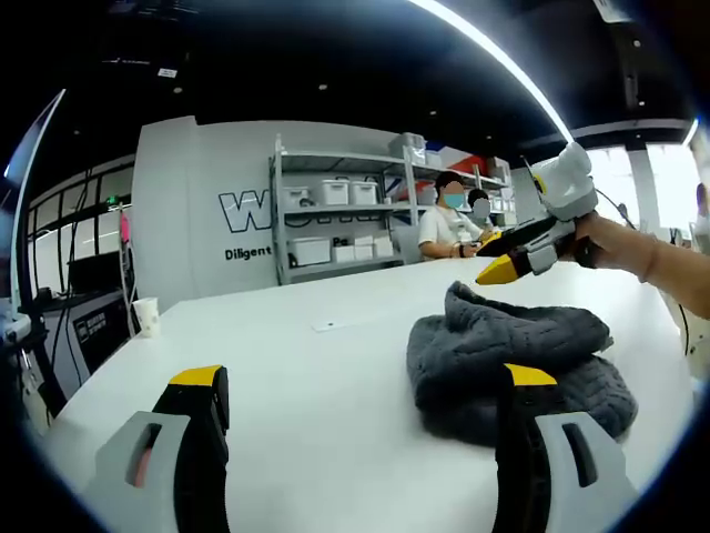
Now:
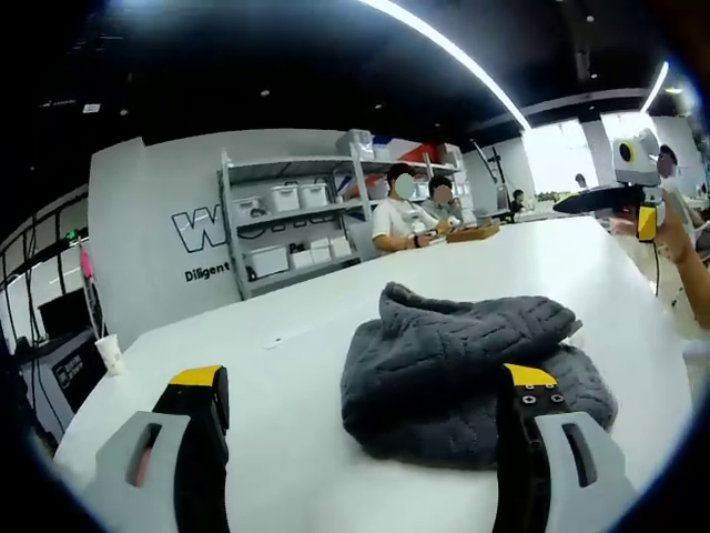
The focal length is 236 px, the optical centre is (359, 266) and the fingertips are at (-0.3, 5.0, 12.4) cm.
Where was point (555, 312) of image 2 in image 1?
[594, 324]
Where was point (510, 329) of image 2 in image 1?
[560, 331]
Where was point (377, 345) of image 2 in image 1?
[446, 334]
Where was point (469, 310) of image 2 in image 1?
[525, 313]
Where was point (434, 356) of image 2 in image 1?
[503, 344]
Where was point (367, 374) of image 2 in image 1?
[445, 356]
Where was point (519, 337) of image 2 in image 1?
[567, 338]
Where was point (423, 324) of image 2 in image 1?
[493, 318]
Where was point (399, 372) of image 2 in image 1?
[474, 356]
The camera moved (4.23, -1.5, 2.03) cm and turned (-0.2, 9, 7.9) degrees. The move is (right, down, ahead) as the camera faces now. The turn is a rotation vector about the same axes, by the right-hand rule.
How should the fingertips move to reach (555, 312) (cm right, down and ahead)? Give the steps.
In image 1: (594, 324)
Lens distortion: too large to triangulate
Estimated depth ~ 14.8 cm
Right of the camera ~ 16.9 cm
Down from the camera ~ 4.0 cm
Offset = (right, down, depth) - fingertips = (16.9, 4.0, 14.8) - (-0.3, 5.0, 12.4) = (17.2, -1.0, 2.4) cm
Between the fingers? no
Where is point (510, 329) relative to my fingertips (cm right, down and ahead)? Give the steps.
In image 1: (560, 331)
Lens distortion: noticeable, but triangulation still works here
With the camera's turn undone = (560, 331) rotated by (0.2, -9, -7.9) degrees = (509, 300)
Disparity in y = 300 - 329 = -29 px
Pixels from centre = 300 - 266 = 34 px
Depth = (focal length * move down - pixels from centre * move ahead) / disparity = (236 * (-1.5) - 34 * 2.03) / (-29) = (-354 - 69.02) / (-29) = -423.02 / (-29) = 14.6 cm
Right of the camera ~ 11.4 cm
Down from the camera ~ 4.8 cm
Offset = (right, down, depth) - fingertips = (11.4, 4.8, 14.6) - (-0.3, 5.0, 12.4) = (11.7, -0.2, 2.2) cm
Between the fingers? no
